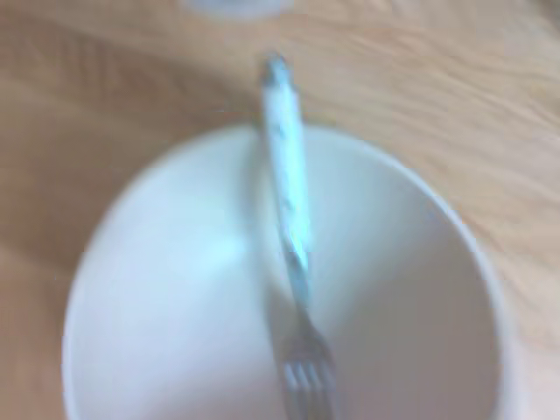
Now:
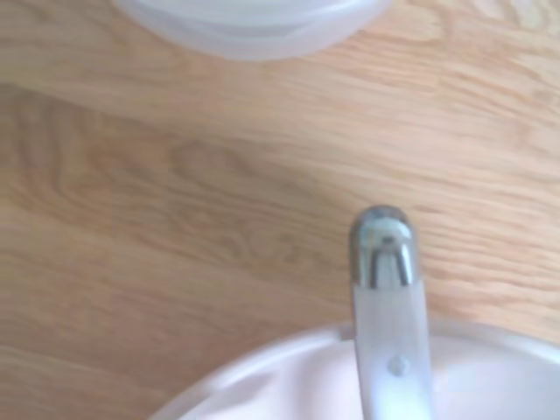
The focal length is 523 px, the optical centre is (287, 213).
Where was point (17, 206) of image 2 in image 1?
[77, 102]
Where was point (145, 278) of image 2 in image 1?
[157, 151]
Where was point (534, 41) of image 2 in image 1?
[416, 26]
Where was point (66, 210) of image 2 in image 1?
[109, 107]
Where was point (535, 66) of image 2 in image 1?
[416, 42]
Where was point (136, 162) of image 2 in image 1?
[154, 82]
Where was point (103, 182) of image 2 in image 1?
[133, 93]
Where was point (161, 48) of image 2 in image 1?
[174, 14]
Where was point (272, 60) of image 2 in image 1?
[245, 27]
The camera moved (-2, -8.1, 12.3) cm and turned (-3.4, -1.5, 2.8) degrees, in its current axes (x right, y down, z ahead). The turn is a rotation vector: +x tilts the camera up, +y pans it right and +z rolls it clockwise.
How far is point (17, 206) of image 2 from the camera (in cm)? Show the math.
In image 1: (77, 102)
Lens distortion: small
With the camera's turn undone = (77, 102) rotated by (3.4, 1.5, -2.8) degrees = (84, 81)
Shift in y = 81 - 206 = -125 px
Pixels from centre = 81 - 213 = -132 px
Depth = (focal length · move down - pixels from centre · move ahead) / shift = (523 · (-8.1) - (-132) · 12.3) / (-125) = (-4236.3 - (-1623.6)) / (-125) = -2612.7 / (-125) = 20.9 cm
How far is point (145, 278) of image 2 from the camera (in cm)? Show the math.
In image 1: (157, 151)
Lens distortion: small
With the camera's turn undone = (157, 151) rotated by (3.4, 1.5, -2.8) degrees = (167, 126)
Shift in y = 126 - 278 = -152 px
Pixels from centre = 126 - 213 = -87 px
Depth = (focal length · move down - pixels from centre · move ahead) / shift = (523 · (-8.1) - (-87) · 12.3) / (-152) = (-4236.3 - (-1070.1)) / (-152) = -3166.2 / (-152) = 20.8 cm
